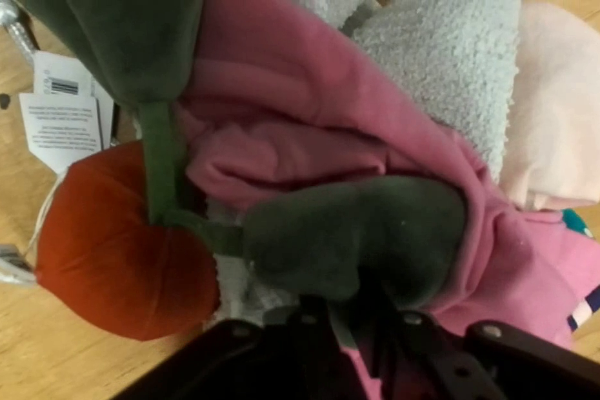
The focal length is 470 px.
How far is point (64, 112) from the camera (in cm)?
20.3
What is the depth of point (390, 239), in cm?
14.8
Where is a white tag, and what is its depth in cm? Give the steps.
Pixel: (60, 121)
Edges: (26, 135), (98, 127)
Size in pixels = √((98 − 26)² + (135 − 127)²) = 72 px
Actual size ≈ 3.1 cm
Distance from the camera = focal length × actual size ÷ size in pixels = 470 × 3.1 ÷ 72 = 20.2 cm
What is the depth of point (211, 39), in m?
0.150
